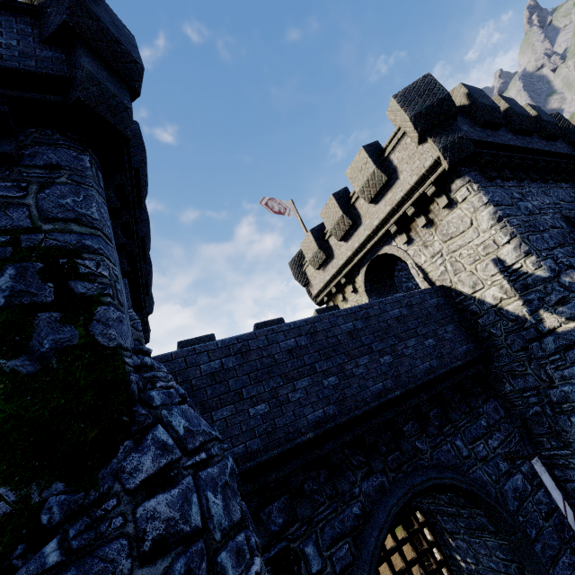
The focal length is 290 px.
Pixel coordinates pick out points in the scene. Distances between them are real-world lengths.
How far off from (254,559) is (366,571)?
154 inches

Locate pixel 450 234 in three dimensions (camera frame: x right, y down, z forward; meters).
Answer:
(5.58, -1.83, 9.84)

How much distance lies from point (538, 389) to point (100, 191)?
11735 millimetres

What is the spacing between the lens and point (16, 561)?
217cm

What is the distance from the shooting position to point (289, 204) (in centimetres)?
1911

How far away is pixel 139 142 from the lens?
7176mm

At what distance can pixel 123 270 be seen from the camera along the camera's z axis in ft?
21.2

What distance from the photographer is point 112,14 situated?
548cm

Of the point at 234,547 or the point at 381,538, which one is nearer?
the point at 234,547

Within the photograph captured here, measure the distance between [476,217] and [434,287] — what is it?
254 centimetres

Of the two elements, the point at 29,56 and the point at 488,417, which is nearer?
the point at 29,56

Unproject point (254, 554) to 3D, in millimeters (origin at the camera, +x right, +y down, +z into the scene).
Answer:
(-360, 2936, 3158)

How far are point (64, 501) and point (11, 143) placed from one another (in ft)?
14.2

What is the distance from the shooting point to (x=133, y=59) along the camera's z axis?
5414 mm

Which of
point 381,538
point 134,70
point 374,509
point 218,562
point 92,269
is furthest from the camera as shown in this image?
point 374,509

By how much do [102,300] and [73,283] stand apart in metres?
0.35

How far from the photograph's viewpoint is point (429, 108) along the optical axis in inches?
364

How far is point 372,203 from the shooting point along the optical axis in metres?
12.0

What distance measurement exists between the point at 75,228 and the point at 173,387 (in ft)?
7.91

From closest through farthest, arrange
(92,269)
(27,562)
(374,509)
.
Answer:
1. (27,562)
2. (92,269)
3. (374,509)

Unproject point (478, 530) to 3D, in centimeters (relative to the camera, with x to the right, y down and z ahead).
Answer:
(525, 668, 791)

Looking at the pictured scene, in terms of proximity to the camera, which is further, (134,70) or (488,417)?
(488,417)

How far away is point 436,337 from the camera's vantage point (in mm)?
8867
